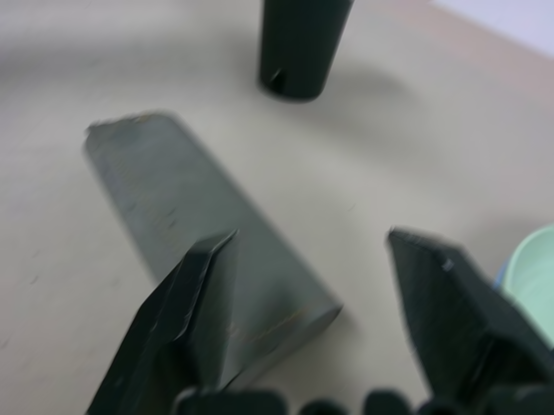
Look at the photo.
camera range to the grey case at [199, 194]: 15.8 cm
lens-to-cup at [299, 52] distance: 25.0 cm
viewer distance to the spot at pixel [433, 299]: 7.6 cm
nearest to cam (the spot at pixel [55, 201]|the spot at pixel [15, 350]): the spot at pixel [15, 350]
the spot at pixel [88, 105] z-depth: 23.5 cm
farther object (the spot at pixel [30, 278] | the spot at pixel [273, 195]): the spot at pixel [273, 195]
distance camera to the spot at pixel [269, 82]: 27.6 cm
